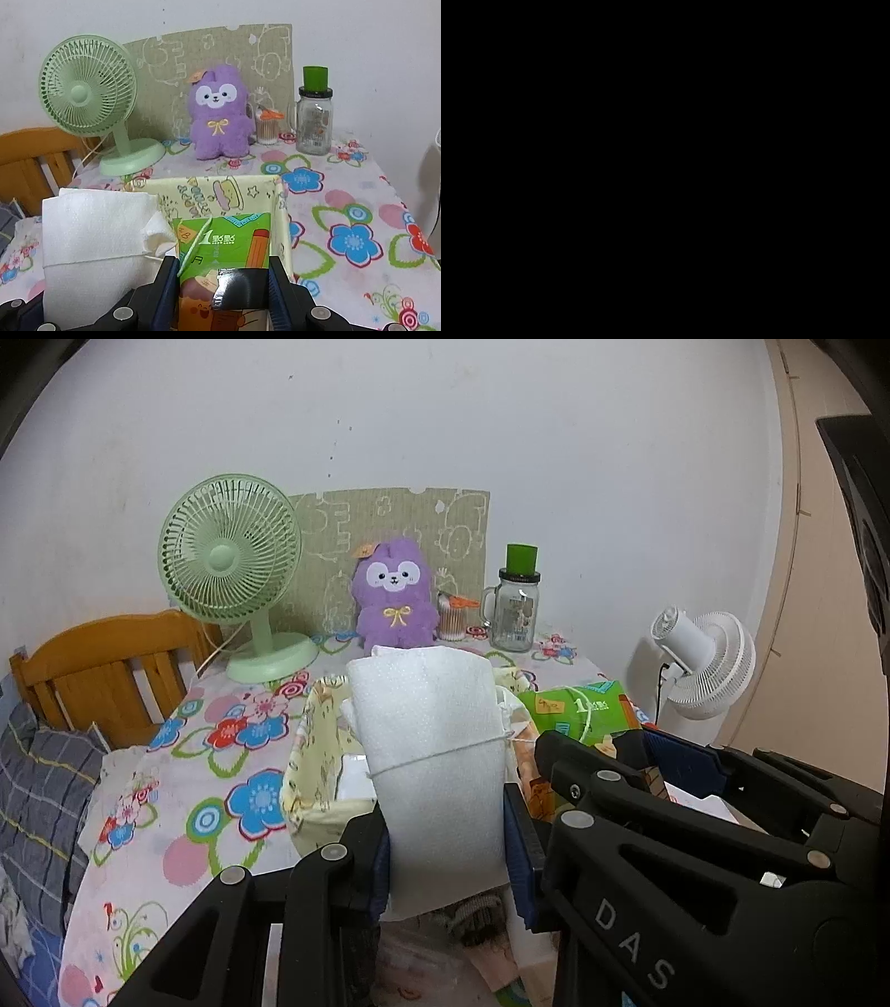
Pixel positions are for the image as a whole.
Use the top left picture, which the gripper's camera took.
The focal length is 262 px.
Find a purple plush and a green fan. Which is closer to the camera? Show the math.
Purple plush: at (219, 111), depth ≈ 52.8 cm
Green fan: at (88, 98), depth ≈ 41.5 cm
Compare the depths: 41.5 < 52.8
Closer: green fan
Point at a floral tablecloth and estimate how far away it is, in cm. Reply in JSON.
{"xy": [354, 238], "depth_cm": 32.7}
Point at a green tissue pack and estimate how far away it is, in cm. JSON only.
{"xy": [224, 276], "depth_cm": 10.5}
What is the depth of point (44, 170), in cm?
78.6
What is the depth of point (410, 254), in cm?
28.4
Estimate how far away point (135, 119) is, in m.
0.675
